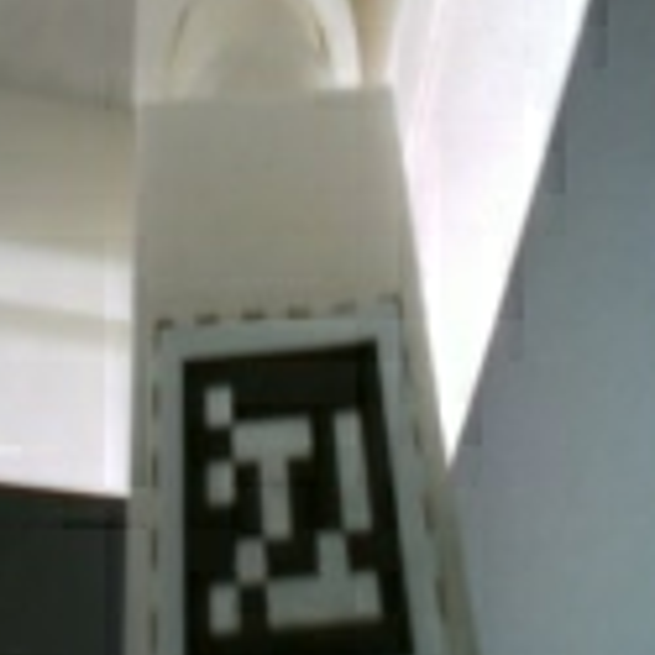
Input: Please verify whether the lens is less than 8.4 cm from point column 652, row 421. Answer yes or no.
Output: no
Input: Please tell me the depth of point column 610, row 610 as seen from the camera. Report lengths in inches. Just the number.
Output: 9.0
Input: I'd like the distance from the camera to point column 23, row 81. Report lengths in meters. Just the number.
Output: 0.141
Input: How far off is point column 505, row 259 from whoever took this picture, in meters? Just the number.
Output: 0.136
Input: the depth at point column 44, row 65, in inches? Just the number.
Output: 5.5
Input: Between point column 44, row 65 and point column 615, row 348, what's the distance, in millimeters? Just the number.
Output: 126
